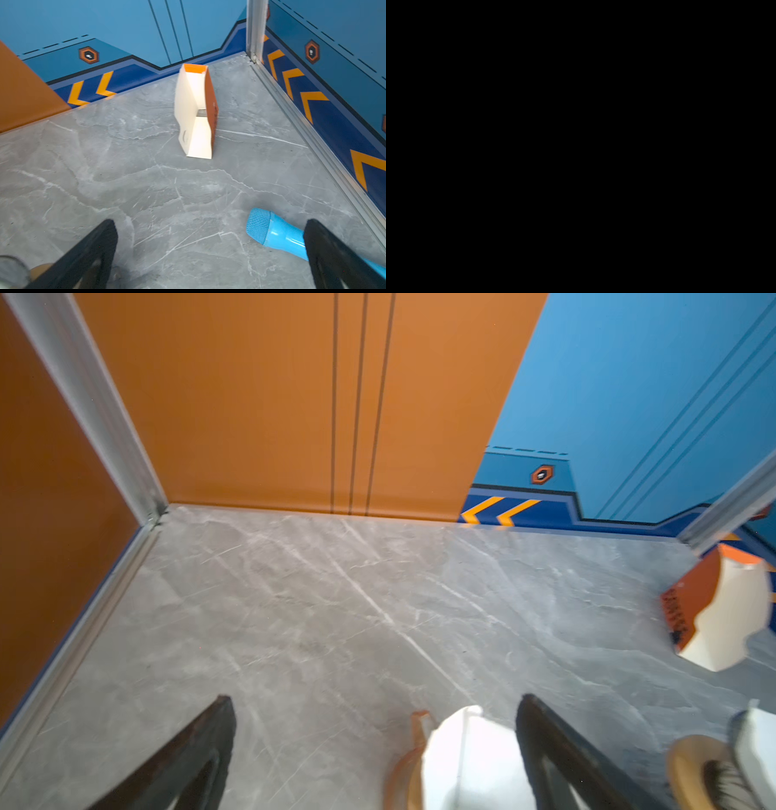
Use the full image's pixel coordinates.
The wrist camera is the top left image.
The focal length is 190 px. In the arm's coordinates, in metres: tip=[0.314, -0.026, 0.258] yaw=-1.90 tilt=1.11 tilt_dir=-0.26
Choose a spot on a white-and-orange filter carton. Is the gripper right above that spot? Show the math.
White-and-orange filter carton: at (196, 112)
Where the gripper would land: (231, 255)
Gap right in the image ≈ -0.069 m
Gap up in the image ≈ 0.277 m
Image right, in the arm's axes = (cos(yaw), sin(yaw)) = (cos(-1.90), sin(-1.90)) = (-0.323, -0.946)
Image up, in the arm's axes = (-sin(yaw), cos(yaw)) = (0.946, -0.323)
Move = gap right * image right + gap up * image up = -0.069 * (-0.323, -0.946) + 0.277 * (0.946, -0.323) = (0.284, -0.024) m
Goal = tip + move = (0.314, -0.026) + (0.284, -0.024) = (0.598, -0.050) m
Distance to move = sqrt(0.284^2 + (-0.024)^2) = 0.285 m
Lined up (within 0.02 m)? 0.285 >= 0.02, so no
